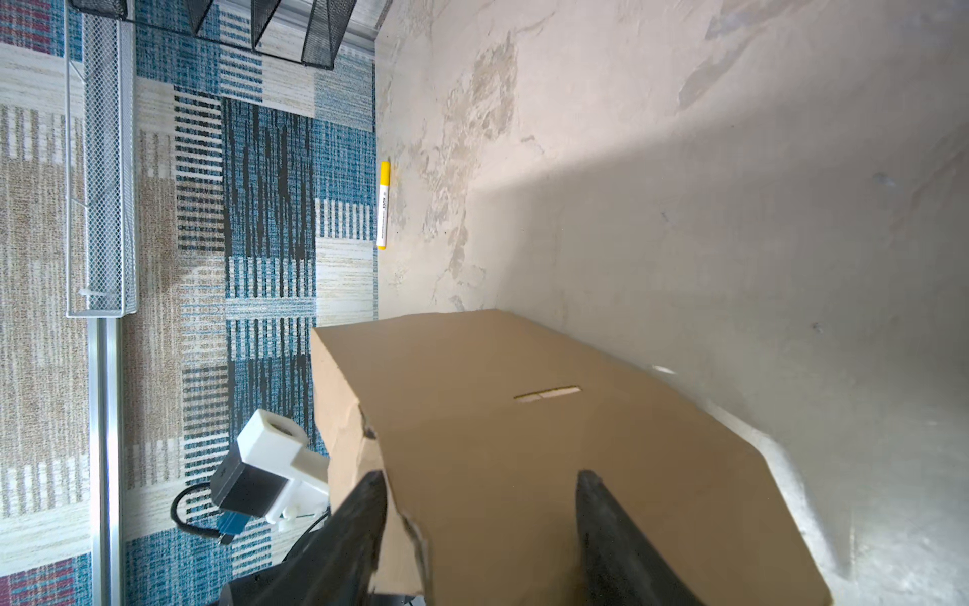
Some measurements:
Give the straight-line distance between the plain brown cardboard box near (496,526) and the tool tip. Give it in inches. Leave out the unit. Answer: 0.3
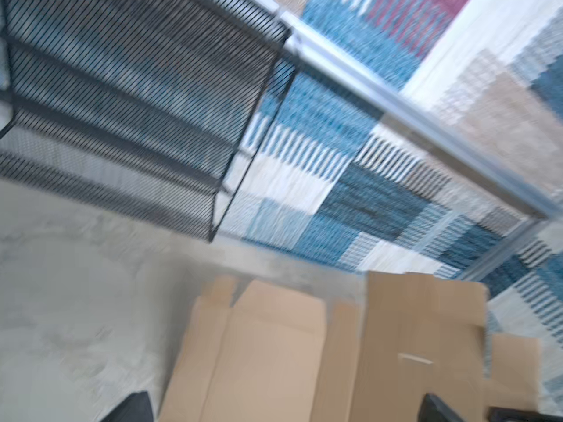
Give the straight-line distance between the box near (295,420) and the tool tip. Give it in inches. Leave out the unit. Answer: 12.6
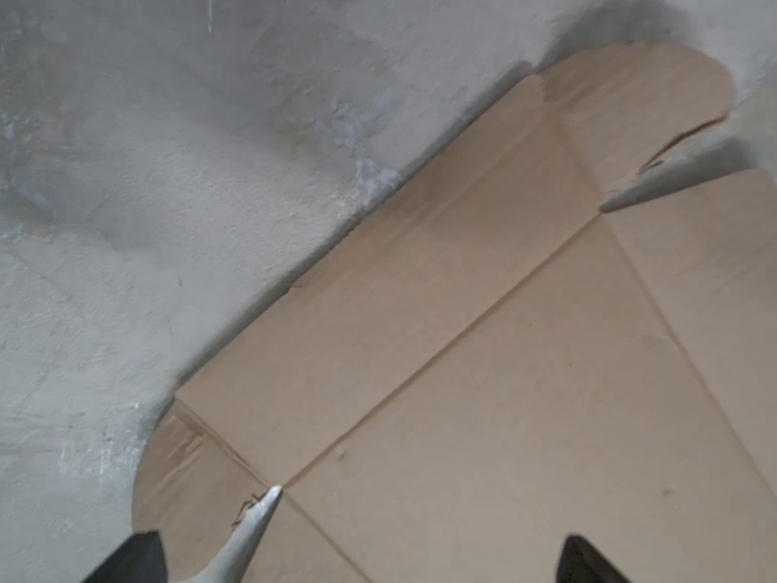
Give the straight-line distance between the plain brown cardboard box near (531,369) and the tool tip. Give it in inches. Leave out the unit. Answer: 3.8
